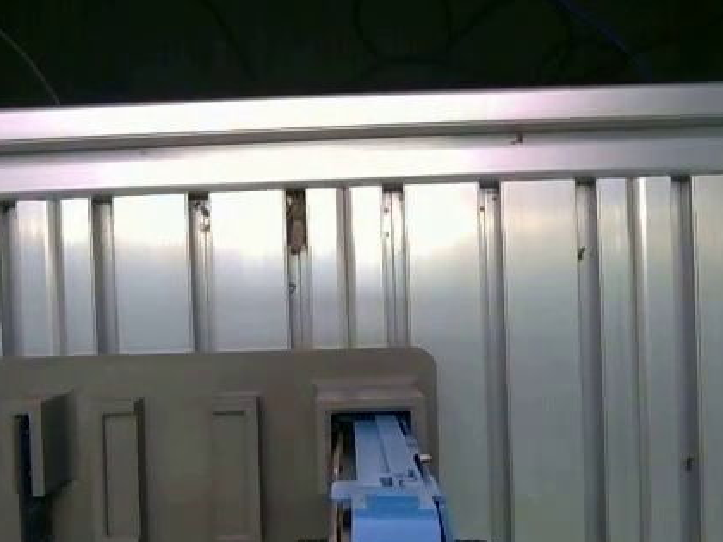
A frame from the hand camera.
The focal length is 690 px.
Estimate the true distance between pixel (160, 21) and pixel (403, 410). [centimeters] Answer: approximately 104.3 cm
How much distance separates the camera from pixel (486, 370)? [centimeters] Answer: approximately 28.3 cm
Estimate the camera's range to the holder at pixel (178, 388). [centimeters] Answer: approximately 26.8 cm
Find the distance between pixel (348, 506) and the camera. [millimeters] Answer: approximately 138 mm
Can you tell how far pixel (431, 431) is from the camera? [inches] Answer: approximately 10.8 in
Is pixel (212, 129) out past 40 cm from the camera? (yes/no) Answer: no
